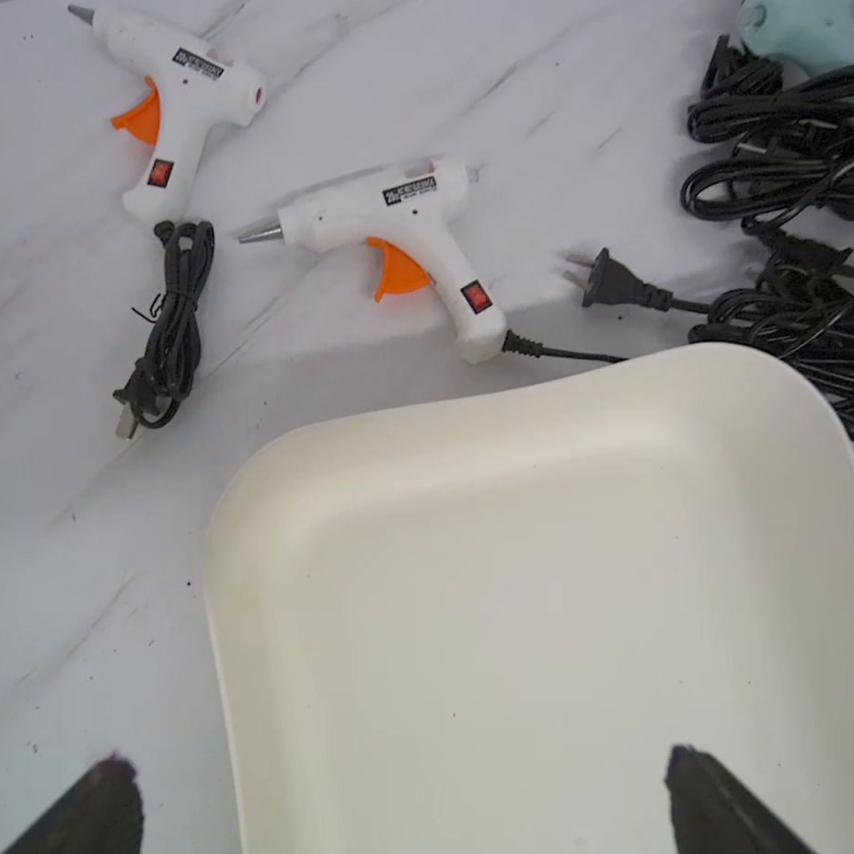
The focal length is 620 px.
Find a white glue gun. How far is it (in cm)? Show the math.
Location: (206, 92)
Opposite edges: (129, 111), (262, 75)
Span in pixels = √((262 − 129)² + (111 − 75)²) = 138 px
Physical span ≈ 7.8 cm
Depth = focal length × physical span / span in pixels = 620 × 7.8 / 138 = 35.0 cm
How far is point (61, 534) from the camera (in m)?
0.30
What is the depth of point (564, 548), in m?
0.30
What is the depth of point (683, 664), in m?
0.29
